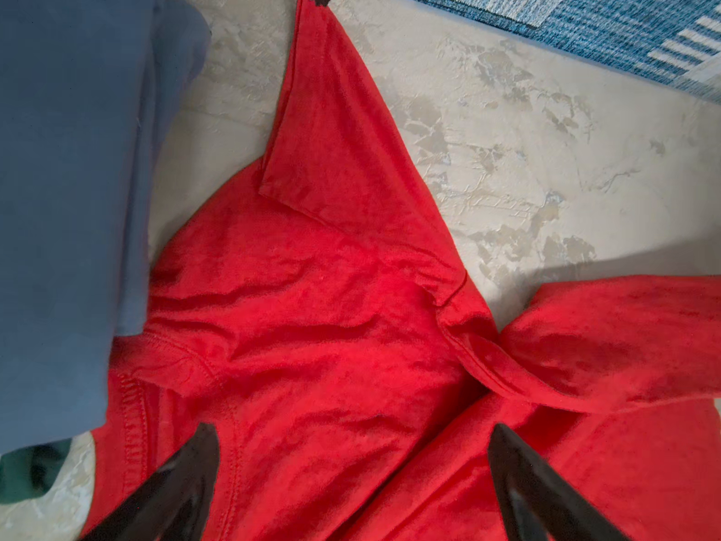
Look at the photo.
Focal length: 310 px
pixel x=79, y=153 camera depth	124mm.
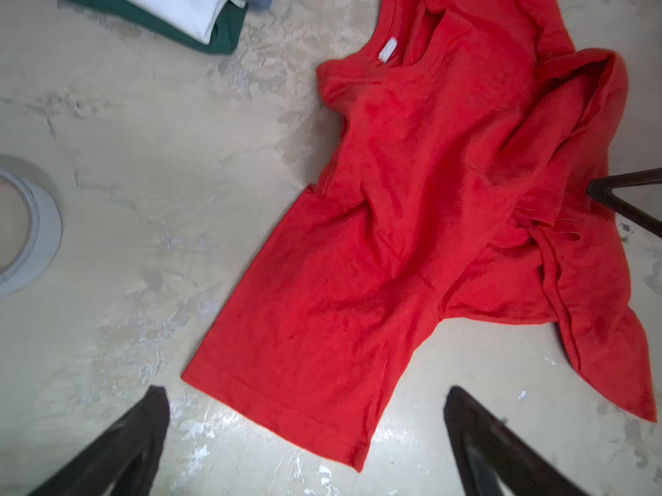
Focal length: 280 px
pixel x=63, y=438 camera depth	190mm.
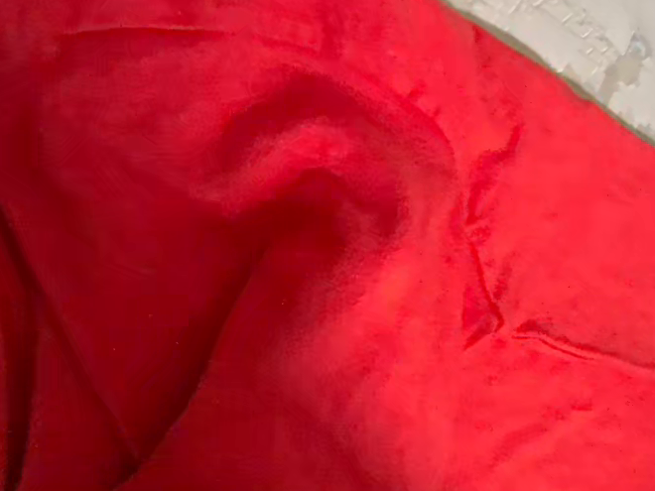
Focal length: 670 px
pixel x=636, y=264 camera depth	311mm.
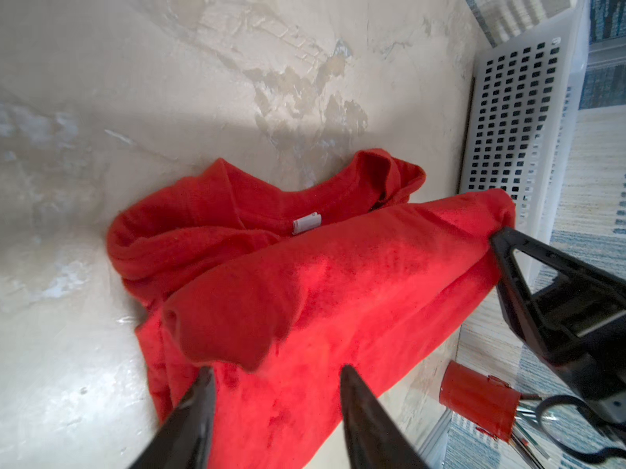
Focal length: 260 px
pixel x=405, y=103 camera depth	298mm.
